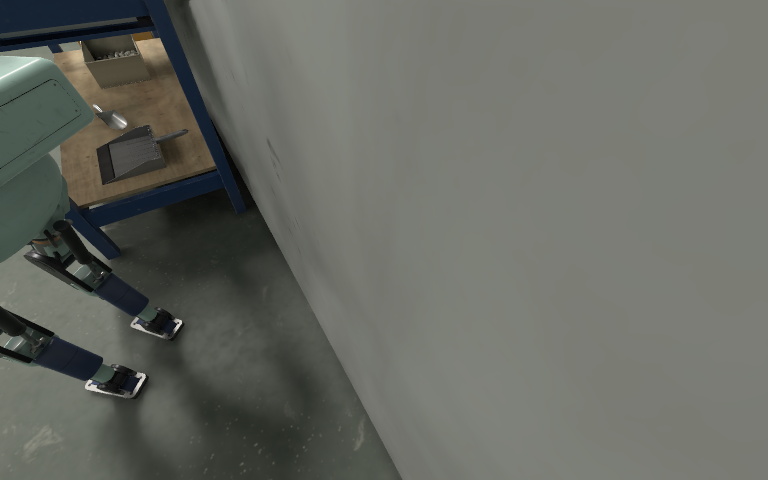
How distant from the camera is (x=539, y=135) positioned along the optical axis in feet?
0.434

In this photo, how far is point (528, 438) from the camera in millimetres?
234

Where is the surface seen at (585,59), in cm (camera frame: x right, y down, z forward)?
(6.6, -5.9, 10.7)

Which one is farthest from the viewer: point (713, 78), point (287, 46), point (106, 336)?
point (106, 336)

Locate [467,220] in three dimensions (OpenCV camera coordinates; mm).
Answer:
(50, -12, 195)

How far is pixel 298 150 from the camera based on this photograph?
18.52 inches

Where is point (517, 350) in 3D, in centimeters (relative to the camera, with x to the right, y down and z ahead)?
(8.3, 6.9, 20.4)

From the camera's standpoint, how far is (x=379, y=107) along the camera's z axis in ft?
0.757

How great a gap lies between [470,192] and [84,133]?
1809 millimetres

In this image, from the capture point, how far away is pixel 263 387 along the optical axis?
103.6 cm

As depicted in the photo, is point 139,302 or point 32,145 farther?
point 139,302

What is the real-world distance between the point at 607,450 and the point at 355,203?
277 millimetres

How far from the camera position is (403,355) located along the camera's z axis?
423 millimetres

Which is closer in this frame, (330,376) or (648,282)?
(648,282)

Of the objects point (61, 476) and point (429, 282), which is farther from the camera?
point (61, 476)

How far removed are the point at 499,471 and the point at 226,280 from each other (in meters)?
1.197

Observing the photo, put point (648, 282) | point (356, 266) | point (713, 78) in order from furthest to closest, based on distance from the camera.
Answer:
1. point (356, 266)
2. point (648, 282)
3. point (713, 78)

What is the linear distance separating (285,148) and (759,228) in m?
0.541

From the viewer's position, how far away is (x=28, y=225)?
0.513m

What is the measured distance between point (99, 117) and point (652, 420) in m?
1.943

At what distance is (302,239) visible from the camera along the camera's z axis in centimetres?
75.8

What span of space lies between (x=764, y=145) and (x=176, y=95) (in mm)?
1983

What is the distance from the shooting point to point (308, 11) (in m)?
0.267
